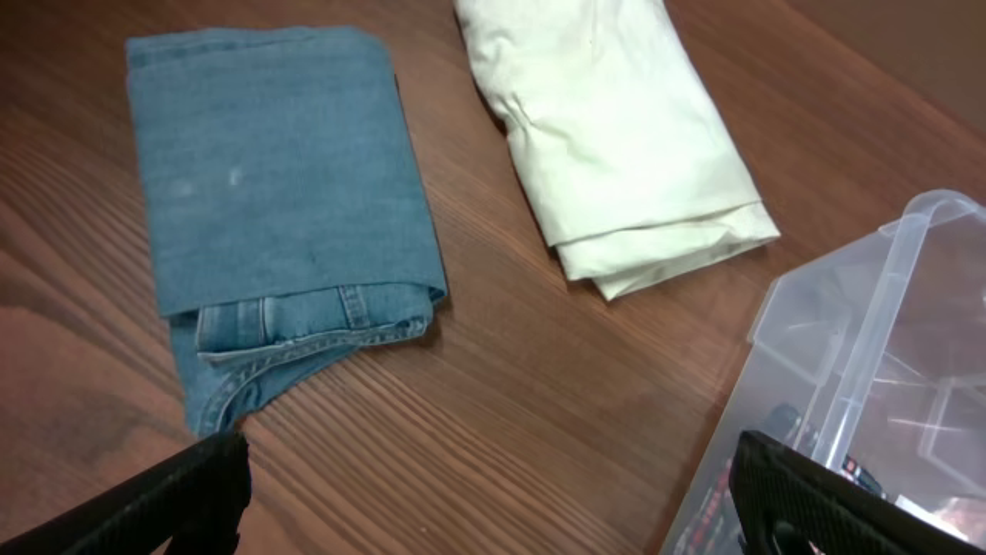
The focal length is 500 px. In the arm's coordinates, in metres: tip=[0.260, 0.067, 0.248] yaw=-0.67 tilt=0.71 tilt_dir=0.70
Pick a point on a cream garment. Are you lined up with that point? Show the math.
Cream garment: pixel (632, 170)
Spot straight below the gripper: (429, 415)
Offset right in the picture ≈ 0.140 m
Offset up in the picture ≈ 0.175 m
Picture right, in the arm's axes = (cos(yaw), sin(yaw)) = (cos(-0.67), sin(-0.67)) = (0.784, -0.621)
Picture up, in the arm's axes = (-sin(yaw), cos(yaw)) = (0.621, 0.784)
Move = offset right · picture right + offset up · picture up = 0.140 · (0.784, -0.621) + 0.175 · (0.621, 0.784) = (0.218, 0.050) m
New position = tip + move = (0.260, 0.067) + (0.218, 0.050) = (0.478, 0.117) m
Distance to move = √(0.218² + 0.050²) = 0.224 m
Lined up (within 0.02 m)? 0.224 ≥ 0.02, so no
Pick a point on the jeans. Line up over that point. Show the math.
Jeans: pixel (299, 276)
Spot straight below the gripper: (429, 415)
Offset right in the picture ≈ -0.084 m
Offset up in the picture ≈ 0.083 m
Picture right, in the arm's axes = (cos(yaw), sin(yaw)) = (cos(-0.67), sin(-0.67)) = (0.784, -0.621)
Picture up, in the arm's axes = (-sin(yaw), cos(yaw)) = (0.621, 0.784)
Move = offset right · picture right + offset up · picture up = -0.084 · (0.784, -0.621) + 0.083 · (0.621, 0.784) = (-0.014, 0.117) m
New position = tip + move = (0.260, 0.067) + (-0.014, 0.117) = (0.246, 0.184) m
Distance to move = √((-0.014)² + 0.117²) = 0.118 m
Lined up before moving (within 0.02 m)? 0.118 ≥ 0.02, so no
